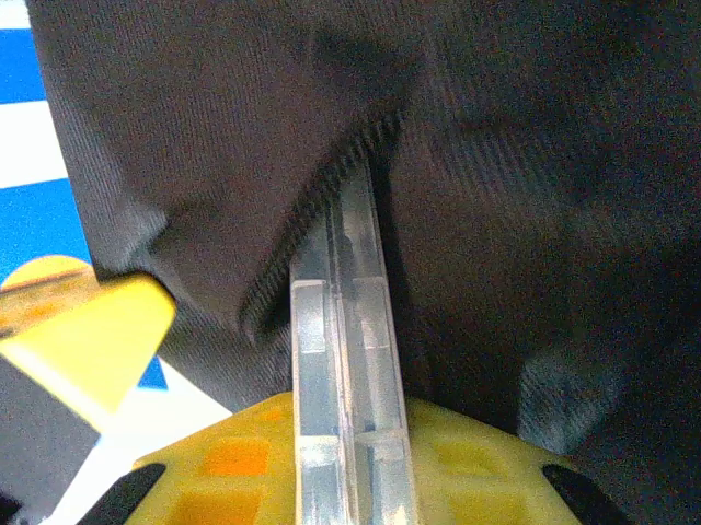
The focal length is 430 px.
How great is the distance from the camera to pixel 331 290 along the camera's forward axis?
0.248 ft

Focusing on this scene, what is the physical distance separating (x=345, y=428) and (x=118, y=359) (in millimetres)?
81

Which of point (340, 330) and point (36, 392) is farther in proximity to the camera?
point (36, 392)

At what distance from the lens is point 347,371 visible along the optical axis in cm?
6.9

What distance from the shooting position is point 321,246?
0.262 ft

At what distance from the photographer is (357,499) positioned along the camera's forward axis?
61mm

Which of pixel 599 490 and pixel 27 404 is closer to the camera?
pixel 599 490

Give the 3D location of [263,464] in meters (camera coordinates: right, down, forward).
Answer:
(-0.014, 0.033, 0.070)

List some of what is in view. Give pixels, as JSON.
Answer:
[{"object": "thin clear plastic case", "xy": [345, 327]}, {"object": "bag", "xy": [526, 165]}]

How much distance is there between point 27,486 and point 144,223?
75 millimetres

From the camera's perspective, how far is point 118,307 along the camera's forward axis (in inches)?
4.63

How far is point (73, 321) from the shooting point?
11.0 cm

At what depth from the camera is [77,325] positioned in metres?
0.110

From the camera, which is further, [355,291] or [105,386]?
[105,386]

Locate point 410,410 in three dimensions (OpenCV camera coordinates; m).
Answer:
(0.012, 0.028, 0.081)

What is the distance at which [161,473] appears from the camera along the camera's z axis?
0.061 m

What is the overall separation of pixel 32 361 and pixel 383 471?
0.091 m

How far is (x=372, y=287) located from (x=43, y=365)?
87 mm
